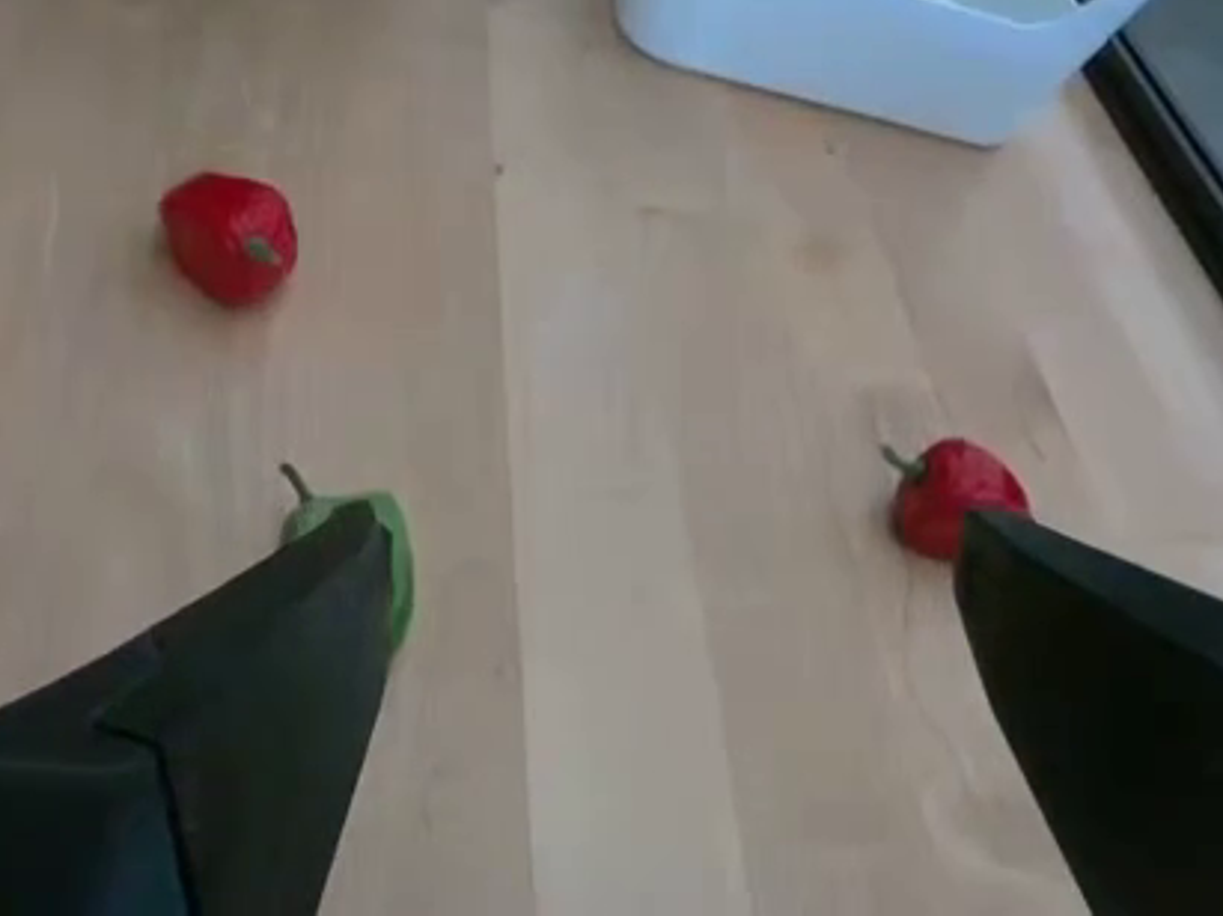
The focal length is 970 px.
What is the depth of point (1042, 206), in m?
0.389
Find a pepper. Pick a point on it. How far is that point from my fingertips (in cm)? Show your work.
Where the fingertips would meet: at (684, 549), depth: about 10.9 cm
Pepper: at (956, 483), depth: about 25.3 cm
Ahead = object depth - fingertip depth = 25.3 - 10.9 = 14.4 cm
Right of the fingertips: about 8.5 cm
Down from the fingertips: about 0.7 cm
Distance = sqrt(ahead^2 + right^2 + down^2) = sqrt(14.4^2 + 8.5^2 + 0.7^2) = 16.7 cm
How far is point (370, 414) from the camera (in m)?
0.241
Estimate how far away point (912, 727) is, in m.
0.234
